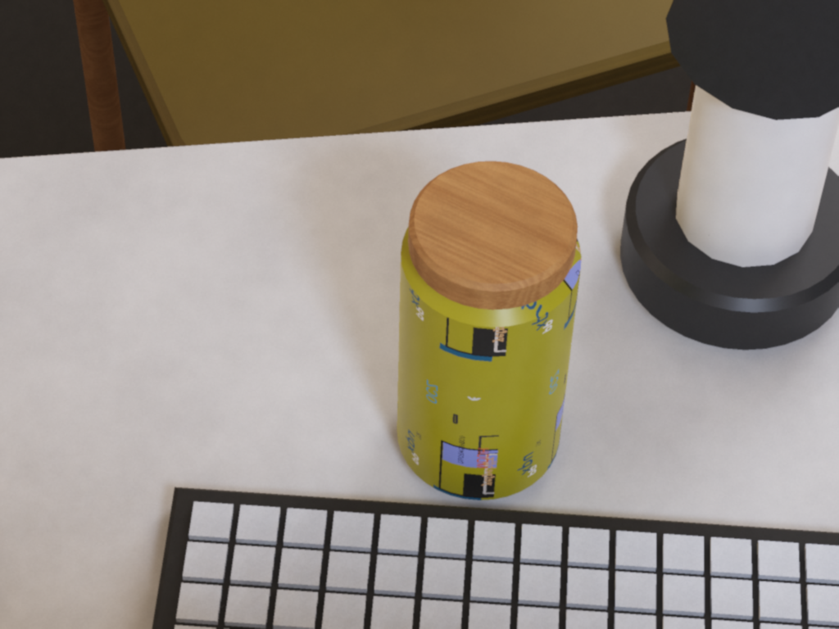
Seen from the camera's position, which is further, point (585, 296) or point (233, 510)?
point (585, 296)

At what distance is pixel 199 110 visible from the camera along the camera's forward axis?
1571 mm

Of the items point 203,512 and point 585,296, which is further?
point 585,296

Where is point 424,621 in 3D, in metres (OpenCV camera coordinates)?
(0.002, 0.120, 0.887)

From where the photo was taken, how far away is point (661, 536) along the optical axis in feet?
3.005

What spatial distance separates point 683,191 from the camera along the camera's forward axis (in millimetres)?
972

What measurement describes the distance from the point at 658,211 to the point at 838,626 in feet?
0.670

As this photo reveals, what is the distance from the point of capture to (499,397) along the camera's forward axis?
87.6 centimetres

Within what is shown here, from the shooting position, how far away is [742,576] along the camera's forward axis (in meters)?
0.905

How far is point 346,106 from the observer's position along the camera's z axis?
1576mm

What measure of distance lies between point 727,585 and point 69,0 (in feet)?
4.976

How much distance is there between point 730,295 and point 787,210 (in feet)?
0.146

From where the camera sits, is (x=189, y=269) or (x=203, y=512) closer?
(x=203, y=512)

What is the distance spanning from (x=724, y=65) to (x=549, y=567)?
0.688 ft

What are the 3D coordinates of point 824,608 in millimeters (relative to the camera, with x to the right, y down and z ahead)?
(159, 116, 894)

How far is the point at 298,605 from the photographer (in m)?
0.890

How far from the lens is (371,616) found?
2.923ft

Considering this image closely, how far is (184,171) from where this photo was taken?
1.047 meters

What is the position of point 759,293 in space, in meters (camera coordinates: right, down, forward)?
(0.145, -0.009, 0.966)

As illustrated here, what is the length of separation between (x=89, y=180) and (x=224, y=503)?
7.77 inches

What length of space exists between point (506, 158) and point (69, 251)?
0.676 ft
